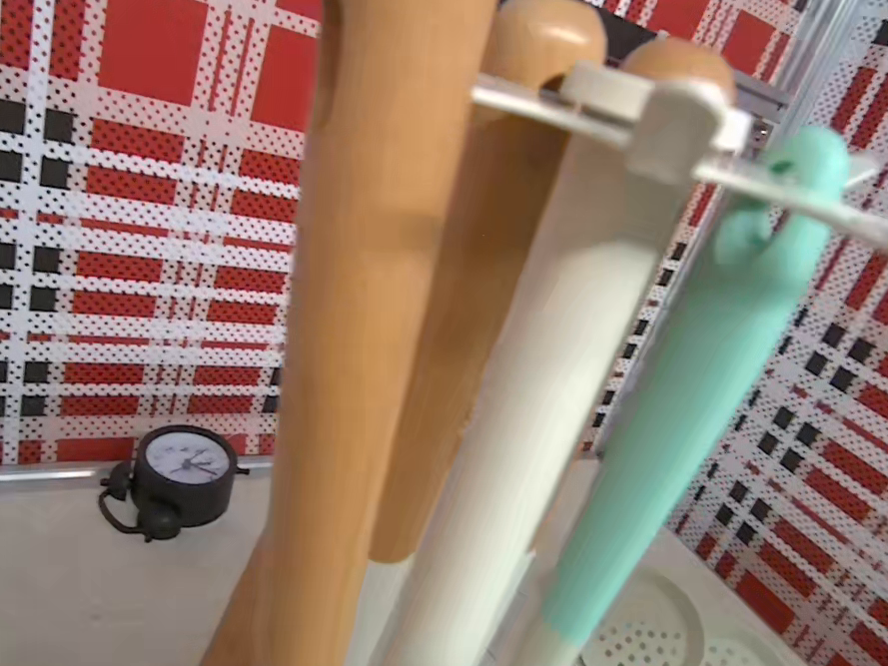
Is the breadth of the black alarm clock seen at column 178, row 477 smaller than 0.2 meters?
Yes
